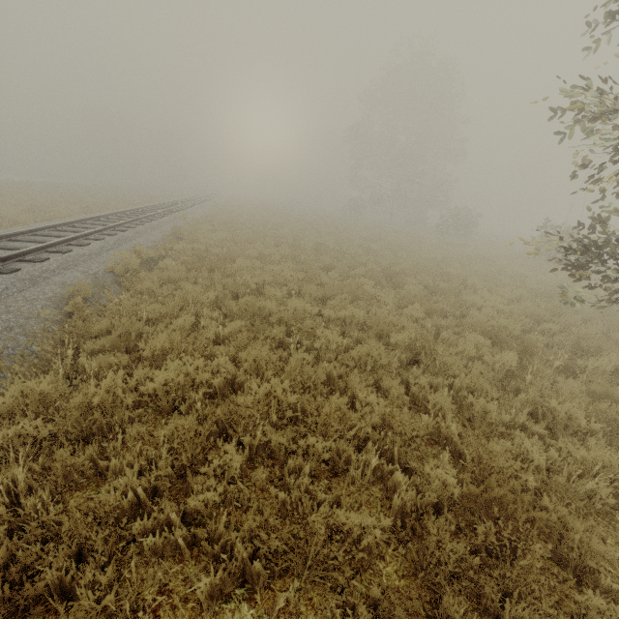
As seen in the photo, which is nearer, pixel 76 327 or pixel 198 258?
pixel 76 327

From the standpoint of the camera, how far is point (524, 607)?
2.41m

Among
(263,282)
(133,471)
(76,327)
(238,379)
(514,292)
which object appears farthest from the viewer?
(514,292)

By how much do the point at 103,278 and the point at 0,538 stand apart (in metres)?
6.56

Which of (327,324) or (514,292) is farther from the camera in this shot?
(514,292)

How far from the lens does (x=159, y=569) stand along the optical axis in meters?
2.46

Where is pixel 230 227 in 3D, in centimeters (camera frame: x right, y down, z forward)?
(-474, -491, 1861)

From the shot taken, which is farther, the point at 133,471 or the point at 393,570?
the point at 133,471

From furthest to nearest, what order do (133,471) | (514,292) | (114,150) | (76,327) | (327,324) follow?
(114,150) → (514,292) → (327,324) → (76,327) → (133,471)

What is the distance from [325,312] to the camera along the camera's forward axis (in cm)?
738

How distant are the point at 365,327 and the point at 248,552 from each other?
205 inches

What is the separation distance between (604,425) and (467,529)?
8.61 feet

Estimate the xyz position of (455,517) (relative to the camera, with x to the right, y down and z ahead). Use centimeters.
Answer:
(157, 224, 333)

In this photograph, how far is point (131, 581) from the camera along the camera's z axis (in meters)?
2.50

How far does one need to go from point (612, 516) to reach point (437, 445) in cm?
192

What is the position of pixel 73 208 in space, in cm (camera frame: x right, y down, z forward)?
(-1445, -620, 1898)

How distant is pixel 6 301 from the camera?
5.76m

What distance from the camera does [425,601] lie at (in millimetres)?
2600

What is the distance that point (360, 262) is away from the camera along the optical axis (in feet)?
46.1

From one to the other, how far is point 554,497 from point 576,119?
6924 mm

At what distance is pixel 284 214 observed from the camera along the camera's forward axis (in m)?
32.4

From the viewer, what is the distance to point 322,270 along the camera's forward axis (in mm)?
12023
